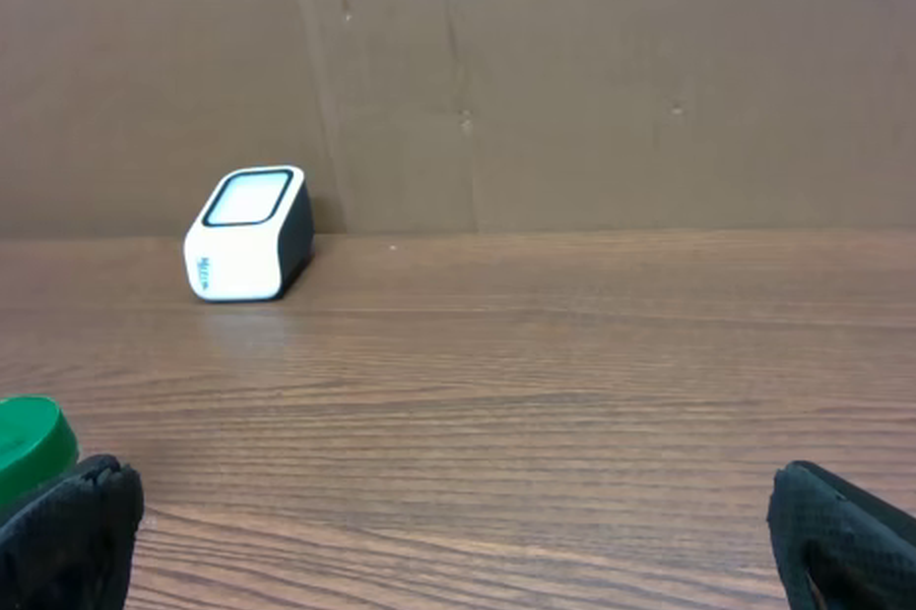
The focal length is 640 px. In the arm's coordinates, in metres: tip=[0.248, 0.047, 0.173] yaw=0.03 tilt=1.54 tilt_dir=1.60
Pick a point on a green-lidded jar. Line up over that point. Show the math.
Green-lidded jar: at (6, 445)
Going straight down, the gripper lands: below the picture
Error right in the picture ≈ -0.222 m
Error up in the picture ≈ 0.148 m
Picture right, in the arm's axes = (cos(yaw), sin(yaw)) = (cos(0.03), sin(0.03)) = (1.000, 0.030)
Picture up, in the arm's axes = (-sin(yaw), cos(yaw)) = (-0.030, 1.000)
Move = error right * picture right + error up * picture up = -0.222 * (1.000, 0.030) + 0.148 * (-0.030, 1.000) = (-0.226, 0.141) m
Goal = tip + move = (0.248, 0.047) + (-0.226, 0.141) = (0.022, 0.188) m
Distance to move = sqrt((-0.226)^2 + 0.141^2) = 0.266 m
Lined up already (within 0.02 m)? 0.266 >= 0.02, so no
